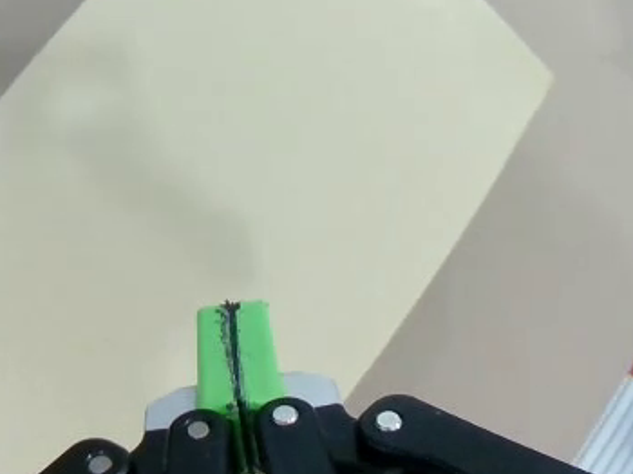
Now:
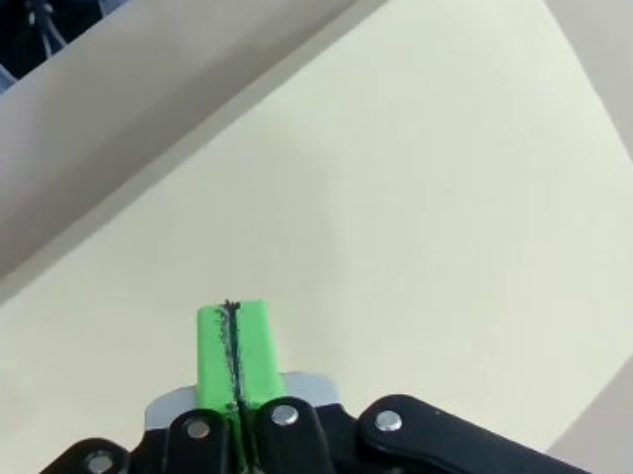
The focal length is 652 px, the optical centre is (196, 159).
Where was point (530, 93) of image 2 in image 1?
out of view
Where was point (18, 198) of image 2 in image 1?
out of view
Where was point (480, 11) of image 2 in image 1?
out of view
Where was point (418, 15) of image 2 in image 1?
out of view
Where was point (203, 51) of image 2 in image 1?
out of view
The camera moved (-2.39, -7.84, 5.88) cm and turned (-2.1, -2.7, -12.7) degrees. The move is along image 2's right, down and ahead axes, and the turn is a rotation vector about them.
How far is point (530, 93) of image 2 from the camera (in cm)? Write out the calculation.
In image 1: out of view, so can't triangulate
Depth ≈ 24.0 cm
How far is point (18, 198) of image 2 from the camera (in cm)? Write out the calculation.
In image 1: out of view, so can't triangulate
Depth ≈ 32.3 cm
